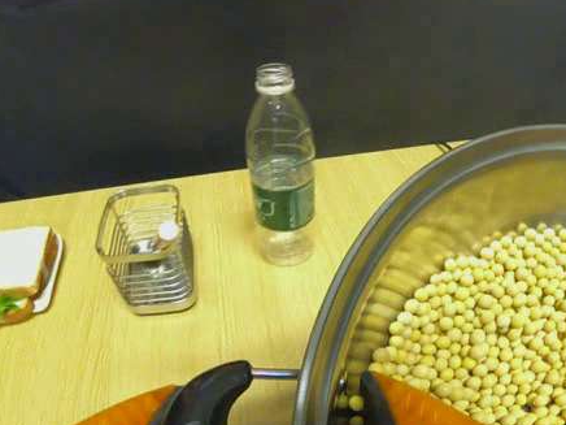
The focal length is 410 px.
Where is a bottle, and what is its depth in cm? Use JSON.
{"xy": [279, 125], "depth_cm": 30.7}
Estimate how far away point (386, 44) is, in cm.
50.3
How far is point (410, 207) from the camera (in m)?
0.147
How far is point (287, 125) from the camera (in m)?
0.307
